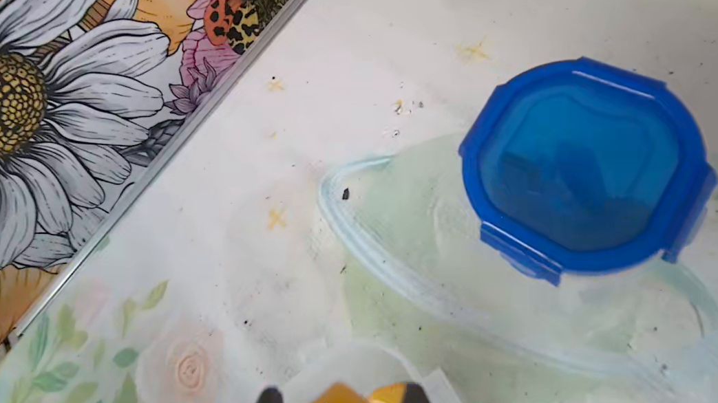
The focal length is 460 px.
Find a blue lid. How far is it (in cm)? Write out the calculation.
Position in the image: (587, 176)
Endpoints: (566, 61), (608, 272)
Apparent span = √((608 - 566)² + (272 - 61)²) = 215 px
Physical span ≈ 8.1 cm
Depth = focal length · physical span / apparent span = 460 · 8.1 / 215 = 17.3 cm
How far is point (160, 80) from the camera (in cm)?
49.6
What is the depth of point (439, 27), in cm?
41.6
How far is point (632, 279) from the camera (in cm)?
28.1
